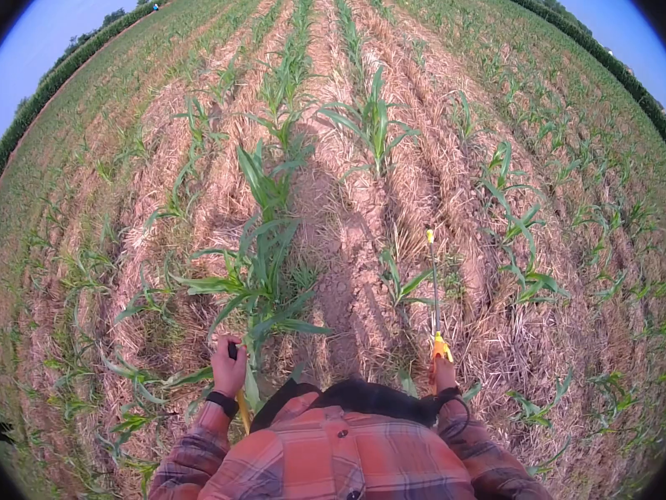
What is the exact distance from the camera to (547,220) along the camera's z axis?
55.73 inches

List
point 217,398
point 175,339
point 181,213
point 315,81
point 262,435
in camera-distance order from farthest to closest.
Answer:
point 315,81 → point 181,213 → point 175,339 → point 217,398 → point 262,435

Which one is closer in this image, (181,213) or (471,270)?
(471,270)

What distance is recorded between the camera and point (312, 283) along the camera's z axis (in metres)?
1.346

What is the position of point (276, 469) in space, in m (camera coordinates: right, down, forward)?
(-0.052, 0.203, 0.169)

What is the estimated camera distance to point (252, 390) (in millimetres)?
732

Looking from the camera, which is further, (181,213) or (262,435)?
(181,213)

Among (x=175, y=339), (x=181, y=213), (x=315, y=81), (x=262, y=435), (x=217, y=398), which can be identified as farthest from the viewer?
(x=315, y=81)

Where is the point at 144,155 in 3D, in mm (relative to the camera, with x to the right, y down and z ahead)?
(-1687, -855, 1720)

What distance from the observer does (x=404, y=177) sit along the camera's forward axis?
154.0cm

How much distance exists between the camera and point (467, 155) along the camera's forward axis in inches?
67.04

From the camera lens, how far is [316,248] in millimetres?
1444

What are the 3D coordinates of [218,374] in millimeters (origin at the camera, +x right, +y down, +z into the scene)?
(-211, 228, 397)

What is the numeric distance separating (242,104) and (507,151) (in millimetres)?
2054

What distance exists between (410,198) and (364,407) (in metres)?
1.366

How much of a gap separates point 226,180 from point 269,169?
33.6cm

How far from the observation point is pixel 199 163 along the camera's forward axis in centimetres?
174.3

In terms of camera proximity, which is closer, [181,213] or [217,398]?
[217,398]

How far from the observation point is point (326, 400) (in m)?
0.414

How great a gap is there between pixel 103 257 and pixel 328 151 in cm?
178.1

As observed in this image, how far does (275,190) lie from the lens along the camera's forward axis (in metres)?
1.321

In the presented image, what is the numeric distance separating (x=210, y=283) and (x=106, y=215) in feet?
4.179

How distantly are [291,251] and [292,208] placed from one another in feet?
0.919
